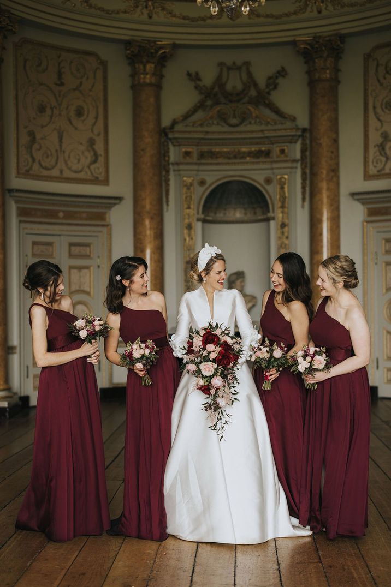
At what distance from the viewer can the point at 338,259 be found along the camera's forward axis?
4.26 m

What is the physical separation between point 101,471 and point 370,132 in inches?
291

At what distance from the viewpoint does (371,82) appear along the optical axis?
9891 millimetres

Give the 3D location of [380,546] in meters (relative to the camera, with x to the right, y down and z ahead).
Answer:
(1.16, 1.59, 4.07)

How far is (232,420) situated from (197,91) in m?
7.24

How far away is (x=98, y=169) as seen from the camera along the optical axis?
1004 cm

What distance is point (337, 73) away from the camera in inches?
389

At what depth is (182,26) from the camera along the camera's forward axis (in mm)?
9977

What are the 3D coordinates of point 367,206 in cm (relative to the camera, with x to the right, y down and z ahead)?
(261, -132, 988)

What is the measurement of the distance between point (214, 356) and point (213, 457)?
69 cm

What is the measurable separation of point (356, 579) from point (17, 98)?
7.98 meters

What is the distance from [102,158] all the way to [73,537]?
6910 millimetres

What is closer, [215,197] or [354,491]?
[354,491]

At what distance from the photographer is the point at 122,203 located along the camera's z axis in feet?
33.2

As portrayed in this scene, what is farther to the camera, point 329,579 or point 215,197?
point 215,197

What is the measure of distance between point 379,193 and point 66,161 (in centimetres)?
470

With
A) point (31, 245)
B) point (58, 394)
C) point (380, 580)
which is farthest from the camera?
point (31, 245)

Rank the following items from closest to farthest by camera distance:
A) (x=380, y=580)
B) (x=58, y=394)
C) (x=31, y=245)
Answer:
(x=380, y=580) < (x=58, y=394) < (x=31, y=245)

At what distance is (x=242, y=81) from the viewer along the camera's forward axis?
10242 mm

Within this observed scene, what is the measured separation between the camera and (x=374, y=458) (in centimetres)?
632

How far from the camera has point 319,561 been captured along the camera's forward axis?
12.6ft

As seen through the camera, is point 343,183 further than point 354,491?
Yes

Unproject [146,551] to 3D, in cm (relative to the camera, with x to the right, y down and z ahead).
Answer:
(-30, 160, 404)
